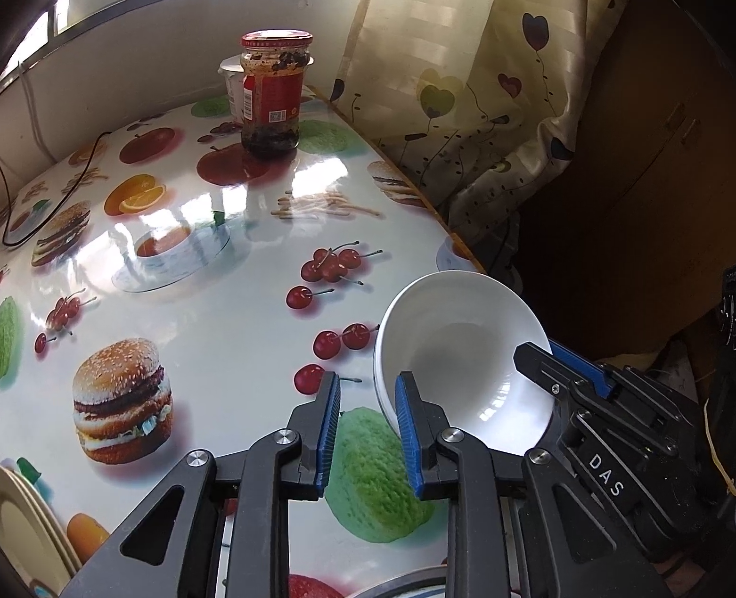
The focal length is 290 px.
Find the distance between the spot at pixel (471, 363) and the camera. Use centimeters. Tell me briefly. In camera coordinates, the spot at pixel (471, 363) has a depth of 16.7 cm.
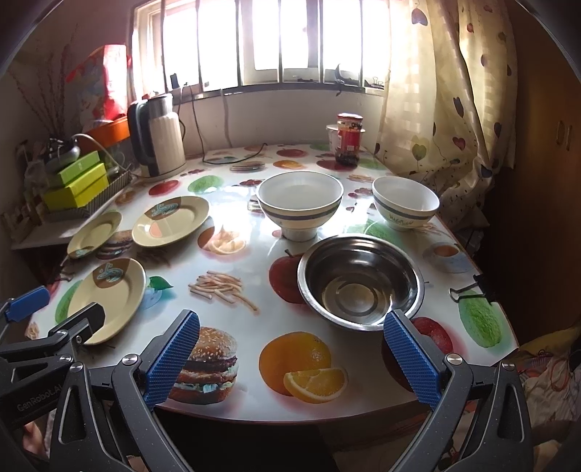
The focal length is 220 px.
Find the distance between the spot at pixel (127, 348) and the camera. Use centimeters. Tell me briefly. In camera coordinates, the spot at pixel (127, 348) has a depth of 17.9 cm.
